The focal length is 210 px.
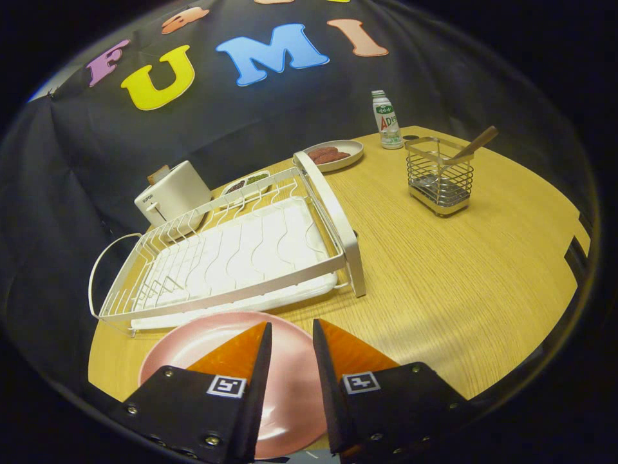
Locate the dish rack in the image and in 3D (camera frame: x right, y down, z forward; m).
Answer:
(234, 258), at (-0.120, 0.048, 0.325)

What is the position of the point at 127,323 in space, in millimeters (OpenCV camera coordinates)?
(-347, 202, 253)

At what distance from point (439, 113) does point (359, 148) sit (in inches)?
24.24

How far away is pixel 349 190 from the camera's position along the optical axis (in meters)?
0.408

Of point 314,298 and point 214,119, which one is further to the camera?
point 214,119

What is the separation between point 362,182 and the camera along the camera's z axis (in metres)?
0.422

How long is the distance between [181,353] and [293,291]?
0.172m

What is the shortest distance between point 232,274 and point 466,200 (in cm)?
37.6

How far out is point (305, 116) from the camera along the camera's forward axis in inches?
26.10

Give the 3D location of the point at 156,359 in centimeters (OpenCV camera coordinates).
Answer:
(-18.1, 17.8, 15.7)

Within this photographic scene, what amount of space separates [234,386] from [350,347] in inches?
2.63

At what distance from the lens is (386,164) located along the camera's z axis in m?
0.469

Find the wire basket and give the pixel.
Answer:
[439,175]

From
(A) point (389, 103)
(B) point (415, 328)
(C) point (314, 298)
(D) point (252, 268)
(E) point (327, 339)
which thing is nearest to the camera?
(E) point (327, 339)

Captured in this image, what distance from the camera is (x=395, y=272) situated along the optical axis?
0.215 metres

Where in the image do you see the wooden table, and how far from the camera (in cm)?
(453, 283), 17.4 cm

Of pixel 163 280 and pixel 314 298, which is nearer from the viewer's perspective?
pixel 314 298

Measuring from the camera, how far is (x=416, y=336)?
146 millimetres

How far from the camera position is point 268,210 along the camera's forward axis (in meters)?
0.410

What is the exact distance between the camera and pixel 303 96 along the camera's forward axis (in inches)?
24.09
